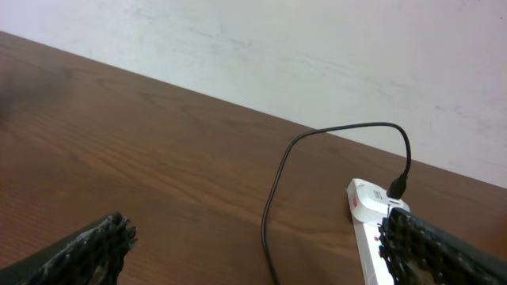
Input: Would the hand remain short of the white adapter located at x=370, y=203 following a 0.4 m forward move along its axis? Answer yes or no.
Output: No
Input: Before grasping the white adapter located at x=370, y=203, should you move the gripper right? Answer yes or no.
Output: Yes
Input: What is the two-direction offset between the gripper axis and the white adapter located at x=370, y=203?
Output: Right by 0.150 m; down by 0.136 m
